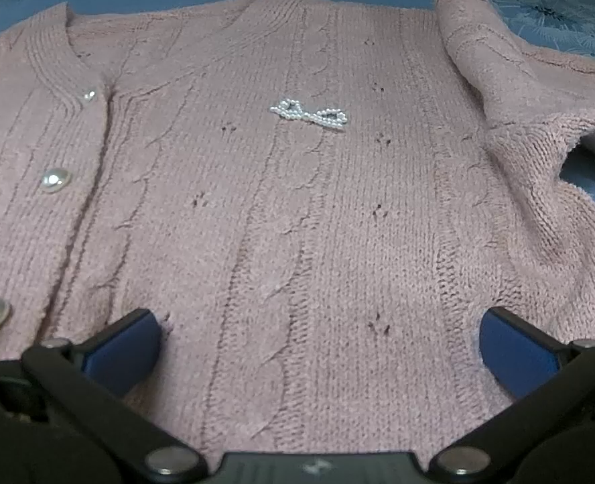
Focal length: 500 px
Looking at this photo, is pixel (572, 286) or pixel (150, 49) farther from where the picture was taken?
pixel (150, 49)
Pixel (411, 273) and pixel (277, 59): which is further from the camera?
pixel (277, 59)
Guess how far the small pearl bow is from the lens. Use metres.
0.230
